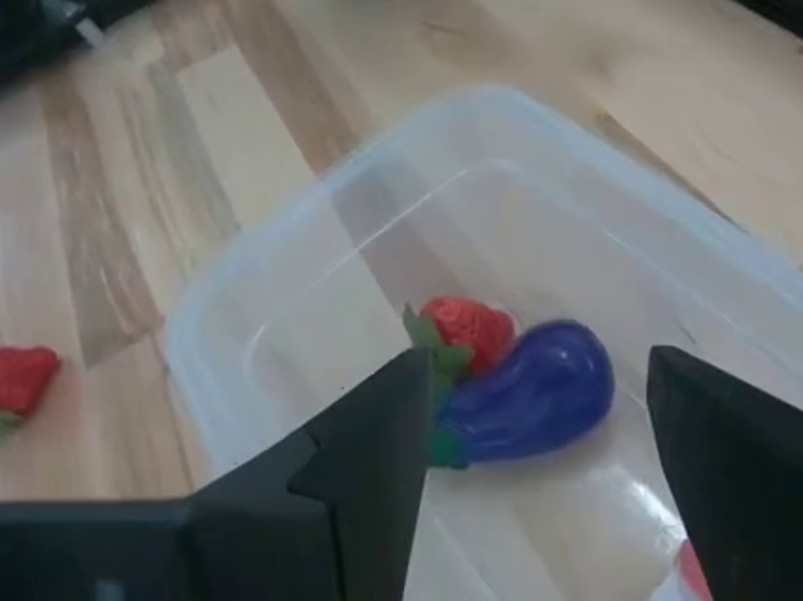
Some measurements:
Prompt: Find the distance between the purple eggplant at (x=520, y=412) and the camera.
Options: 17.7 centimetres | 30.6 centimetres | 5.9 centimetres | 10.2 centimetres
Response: 17.7 centimetres

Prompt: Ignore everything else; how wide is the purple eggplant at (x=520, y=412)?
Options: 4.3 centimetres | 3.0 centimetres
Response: 3.0 centimetres

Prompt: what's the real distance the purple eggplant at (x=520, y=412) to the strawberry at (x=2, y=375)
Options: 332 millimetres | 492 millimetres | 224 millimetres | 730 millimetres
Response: 224 millimetres

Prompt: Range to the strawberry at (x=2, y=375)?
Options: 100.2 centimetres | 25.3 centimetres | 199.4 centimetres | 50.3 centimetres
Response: 25.3 centimetres

